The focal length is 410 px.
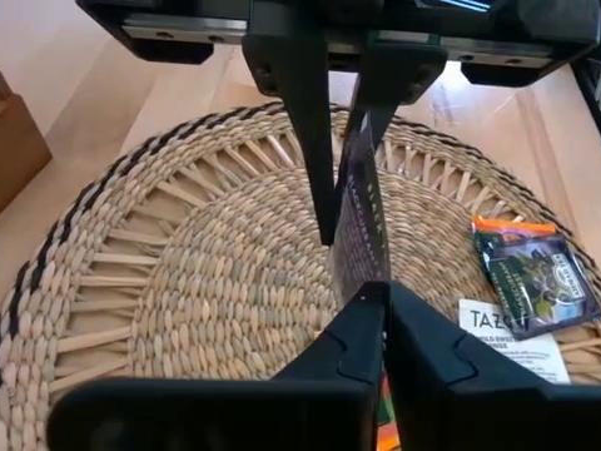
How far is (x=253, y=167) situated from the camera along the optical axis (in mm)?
287

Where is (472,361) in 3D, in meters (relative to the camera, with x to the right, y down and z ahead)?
(0.027, 0.021, 0.061)

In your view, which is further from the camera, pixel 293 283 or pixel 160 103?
pixel 160 103

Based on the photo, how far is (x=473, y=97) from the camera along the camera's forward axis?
38.1 cm

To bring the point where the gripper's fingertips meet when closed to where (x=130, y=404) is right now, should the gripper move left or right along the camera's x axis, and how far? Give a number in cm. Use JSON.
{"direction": "left", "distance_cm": 3.5}

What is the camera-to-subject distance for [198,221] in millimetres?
257

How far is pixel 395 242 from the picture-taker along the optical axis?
26.7cm

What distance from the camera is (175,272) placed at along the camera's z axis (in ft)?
0.775

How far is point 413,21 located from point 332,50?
3.1 centimetres

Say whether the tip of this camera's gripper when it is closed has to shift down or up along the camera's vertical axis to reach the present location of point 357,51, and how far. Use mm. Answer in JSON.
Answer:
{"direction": "up", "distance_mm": 85}

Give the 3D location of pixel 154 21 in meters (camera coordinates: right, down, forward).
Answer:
(-0.051, -0.072, 0.147)

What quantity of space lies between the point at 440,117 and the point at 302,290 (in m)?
0.217

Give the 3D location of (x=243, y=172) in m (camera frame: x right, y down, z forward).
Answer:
(-0.038, -0.036, 0.283)

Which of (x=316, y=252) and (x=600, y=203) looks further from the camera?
(x=600, y=203)

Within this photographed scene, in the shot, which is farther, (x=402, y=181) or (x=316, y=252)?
(x=402, y=181)

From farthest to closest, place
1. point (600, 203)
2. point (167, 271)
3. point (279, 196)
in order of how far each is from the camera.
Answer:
point (600, 203) > point (279, 196) > point (167, 271)

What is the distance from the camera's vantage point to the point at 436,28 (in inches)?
5.68

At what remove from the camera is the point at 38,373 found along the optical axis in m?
0.198

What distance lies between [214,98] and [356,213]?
231 millimetres

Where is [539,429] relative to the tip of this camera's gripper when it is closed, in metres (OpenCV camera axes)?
(0.001, -0.002, -0.074)

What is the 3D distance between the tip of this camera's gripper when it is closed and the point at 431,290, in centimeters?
15.8

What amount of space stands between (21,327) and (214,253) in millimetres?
98

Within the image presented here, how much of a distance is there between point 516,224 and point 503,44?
17.6cm

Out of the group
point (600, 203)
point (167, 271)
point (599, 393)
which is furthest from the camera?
point (600, 203)

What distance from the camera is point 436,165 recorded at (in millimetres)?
313

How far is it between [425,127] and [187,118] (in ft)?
0.621

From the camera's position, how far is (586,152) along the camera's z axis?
364 millimetres
